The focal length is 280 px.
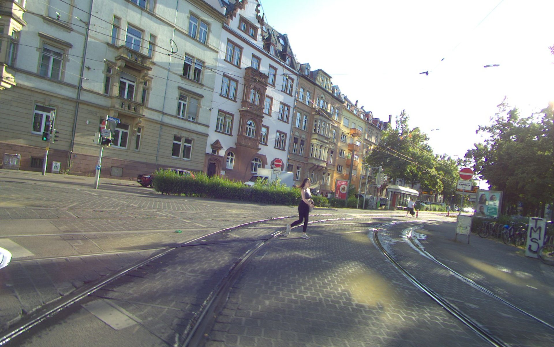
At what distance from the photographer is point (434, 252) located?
9900 millimetres

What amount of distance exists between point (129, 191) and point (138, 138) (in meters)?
13.5

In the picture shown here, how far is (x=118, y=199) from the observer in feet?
38.7

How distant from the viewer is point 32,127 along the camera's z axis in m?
19.7

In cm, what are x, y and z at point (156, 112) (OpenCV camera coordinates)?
(-1107, -603, 2596)

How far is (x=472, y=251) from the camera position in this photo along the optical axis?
11.6 metres

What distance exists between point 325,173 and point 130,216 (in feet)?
142

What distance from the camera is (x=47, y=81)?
20032 millimetres

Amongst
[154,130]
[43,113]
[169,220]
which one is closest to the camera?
[169,220]

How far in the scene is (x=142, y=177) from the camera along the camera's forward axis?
21433mm

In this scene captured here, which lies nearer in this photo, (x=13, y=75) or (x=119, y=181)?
(x=13, y=75)

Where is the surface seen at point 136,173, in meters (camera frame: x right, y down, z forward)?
(-12.51, -0.67, 25.08)

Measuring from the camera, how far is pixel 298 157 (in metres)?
43.4

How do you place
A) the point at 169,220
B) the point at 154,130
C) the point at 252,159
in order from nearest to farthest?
the point at 169,220
the point at 154,130
the point at 252,159

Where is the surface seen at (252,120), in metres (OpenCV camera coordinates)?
(-3.16, -7.09, 34.39)

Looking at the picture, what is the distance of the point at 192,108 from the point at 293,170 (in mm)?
18474

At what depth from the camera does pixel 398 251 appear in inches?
351

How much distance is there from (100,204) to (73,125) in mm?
15524

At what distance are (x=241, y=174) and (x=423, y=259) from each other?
28059mm

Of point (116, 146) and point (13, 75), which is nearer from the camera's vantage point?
point (13, 75)

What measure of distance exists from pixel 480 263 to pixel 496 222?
1202cm

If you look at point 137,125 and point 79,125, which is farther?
point 137,125

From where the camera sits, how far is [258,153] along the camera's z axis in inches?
1446
